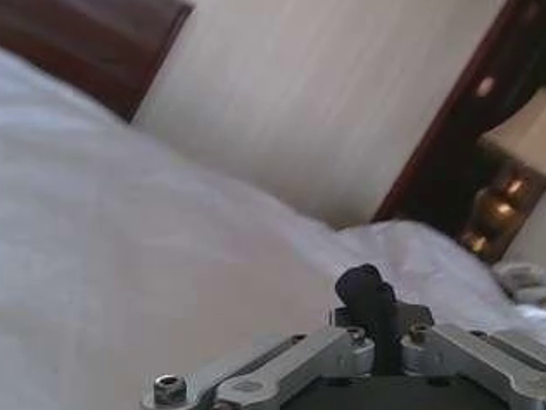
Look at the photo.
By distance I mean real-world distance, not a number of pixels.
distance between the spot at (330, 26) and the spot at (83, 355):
123 inches
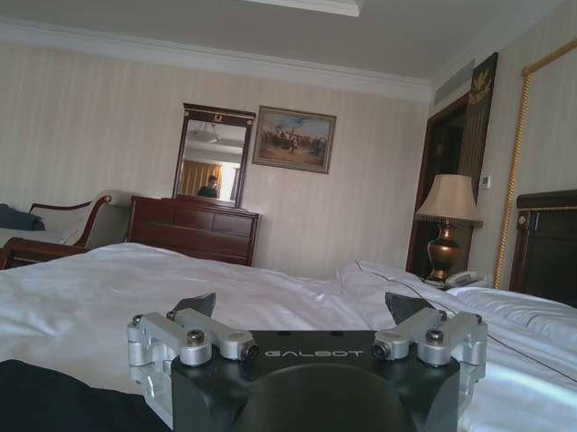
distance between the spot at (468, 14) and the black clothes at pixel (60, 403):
125 inches
